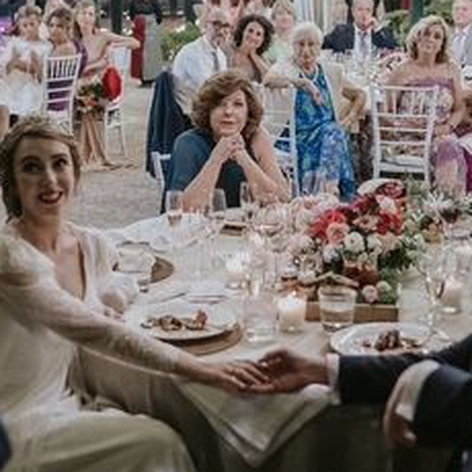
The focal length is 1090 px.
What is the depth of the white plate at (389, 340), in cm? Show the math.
Opposite edges: (330, 337), (433, 337)
Physical size: about 24.1 cm
Size in pixels = 433 - 330 = 103 px
Distance = focal length * physical size / size in pixels = 1090 * 24.1 / 103 = 255.0 cm
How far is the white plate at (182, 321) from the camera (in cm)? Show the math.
Opposite edges: (126, 319), (238, 319)
Physical size: about 27.8 cm
Size in pixels = 238 - 126 = 112 px
Distance = focal length * physical size / size in pixels = 1090 * 27.8 / 112 = 270.6 cm
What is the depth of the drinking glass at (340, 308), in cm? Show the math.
Opposite edges: (336, 285), (336, 330)
Physical size: about 11.4 cm
Size in pixels = 330 - 285 = 45 px
Distance = focal length * physical size / size in pixels = 1090 * 11.4 / 45 = 276.1 cm
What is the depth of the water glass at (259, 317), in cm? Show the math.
Opposite edges: (259, 292), (258, 343)
Physical size: about 12.9 cm
Size in pixels = sqrt((259 - 258)^2 + (343 - 292)^2) = 51 px
Distance = focal length * physical size / size in pixels = 1090 * 12.9 / 51 = 275.7 cm
